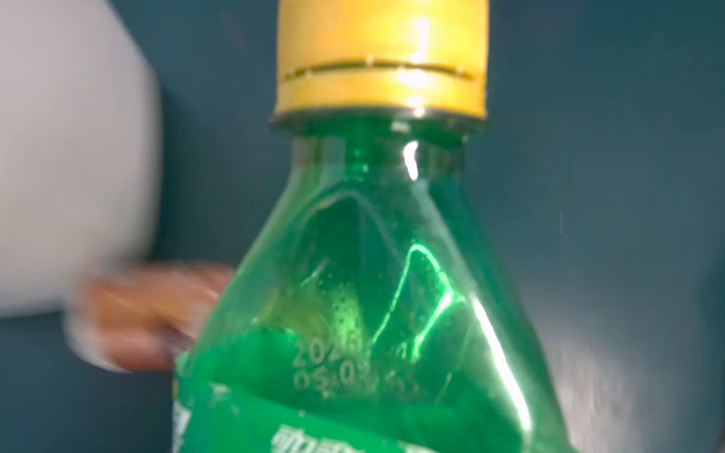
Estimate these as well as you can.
> Distance of point [591, 409] relative to point [43, 194] (centimeters)? Just the number.
31.7
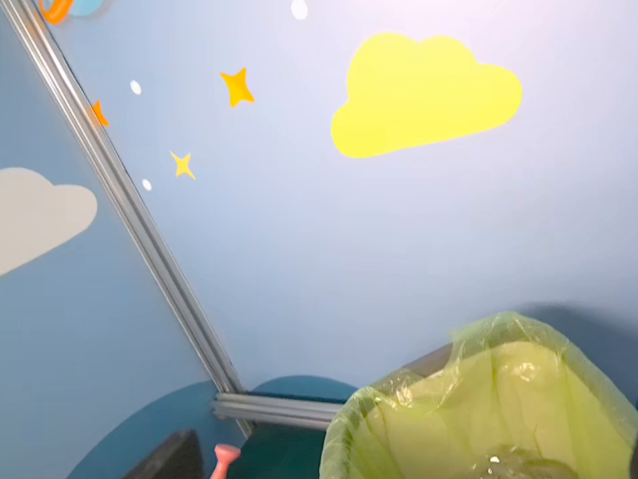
> Distance of point [320, 65] relative to point [291, 0] (centimeters)? Just the number.
7.5
